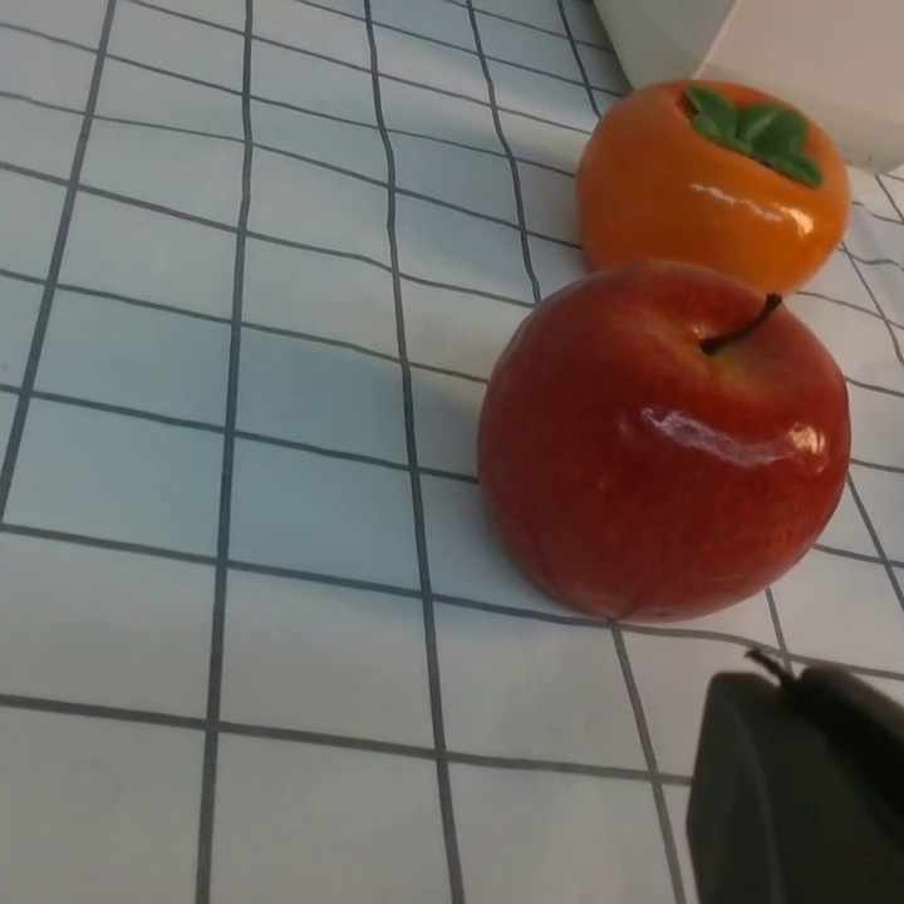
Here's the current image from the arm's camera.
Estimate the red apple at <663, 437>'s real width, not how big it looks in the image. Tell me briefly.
Measured across, the red apple at <663, 437> comes to 7.5 cm.
